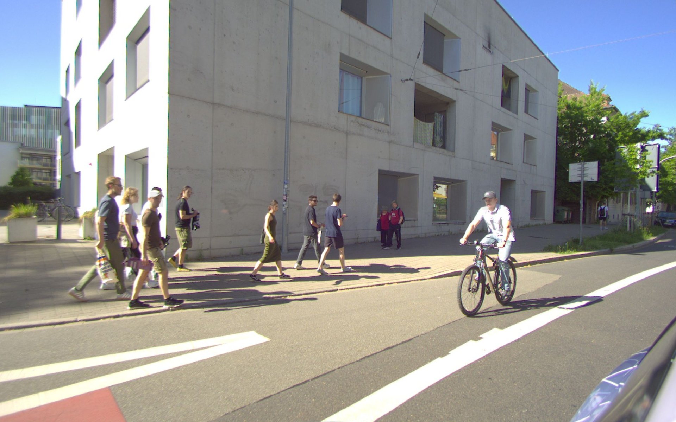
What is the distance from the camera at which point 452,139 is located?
17340mm

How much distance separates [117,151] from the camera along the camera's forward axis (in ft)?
39.0

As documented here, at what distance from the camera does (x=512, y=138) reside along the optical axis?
2215 cm

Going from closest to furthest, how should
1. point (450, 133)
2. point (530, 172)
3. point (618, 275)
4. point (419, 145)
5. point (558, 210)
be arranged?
point (618, 275) → point (419, 145) → point (450, 133) → point (530, 172) → point (558, 210)

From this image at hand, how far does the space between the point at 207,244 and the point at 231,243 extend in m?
0.65

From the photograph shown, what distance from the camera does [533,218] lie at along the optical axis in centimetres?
2479

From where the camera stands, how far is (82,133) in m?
17.8

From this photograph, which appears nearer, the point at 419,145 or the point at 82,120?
the point at 419,145

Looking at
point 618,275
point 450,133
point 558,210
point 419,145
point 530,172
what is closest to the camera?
point 618,275

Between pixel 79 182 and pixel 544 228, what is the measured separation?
28.1m

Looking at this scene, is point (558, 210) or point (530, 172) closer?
point (530, 172)

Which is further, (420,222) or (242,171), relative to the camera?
(420,222)

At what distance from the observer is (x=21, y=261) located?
7.54 metres

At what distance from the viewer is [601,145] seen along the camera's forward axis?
2775cm

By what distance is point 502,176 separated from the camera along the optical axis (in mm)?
20957

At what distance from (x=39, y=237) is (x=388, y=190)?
11.6 meters

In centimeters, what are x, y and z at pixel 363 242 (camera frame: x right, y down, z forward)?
(109, 125, 1256)

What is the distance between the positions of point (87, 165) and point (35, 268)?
38.2ft

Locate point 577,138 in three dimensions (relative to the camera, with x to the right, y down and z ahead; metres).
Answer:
(22.17, -6.00, 31.75)

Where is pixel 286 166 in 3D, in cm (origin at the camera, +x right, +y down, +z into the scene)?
(-134, -112, 999)

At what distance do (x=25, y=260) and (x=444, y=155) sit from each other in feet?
49.9

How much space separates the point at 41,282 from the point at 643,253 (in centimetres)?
1813

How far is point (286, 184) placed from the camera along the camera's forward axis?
10.0 meters
